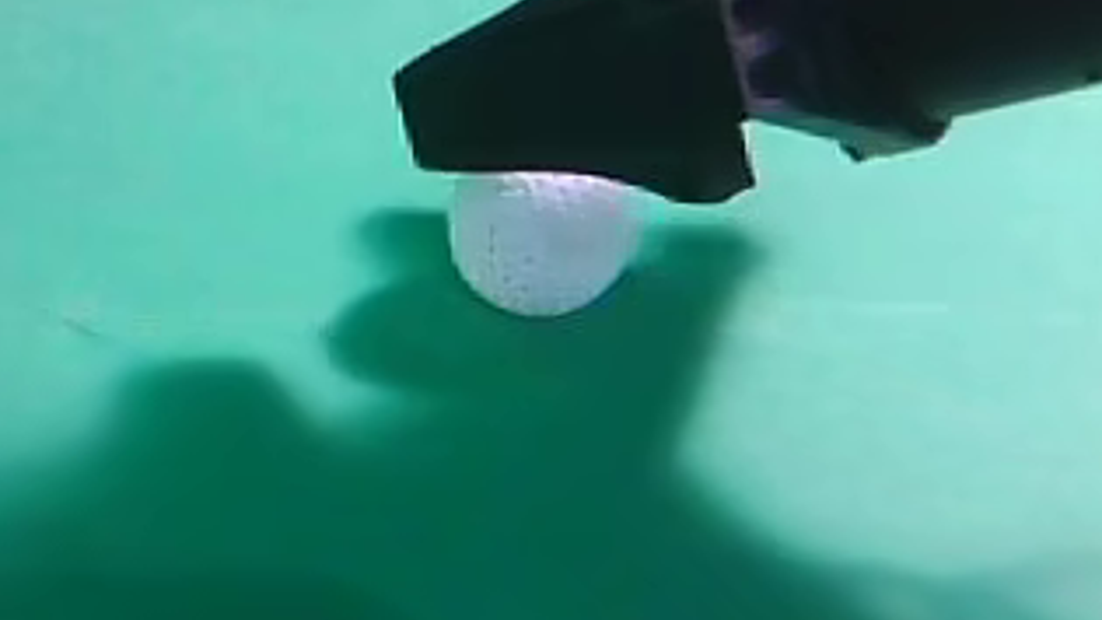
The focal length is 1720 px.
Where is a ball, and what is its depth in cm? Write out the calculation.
Location: (544, 239)
Endpoints: (453, 245), (638, 245)
Span in the image = 638 - 453 = 185 px
Real span ≈ 4.0 cm
Depth = focal length × real span / span in the image = 1720 × 4.0 / 185 = 37.2 cm
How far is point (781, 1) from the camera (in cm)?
27.6
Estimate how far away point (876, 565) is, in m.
0.328
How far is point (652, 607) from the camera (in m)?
0.322
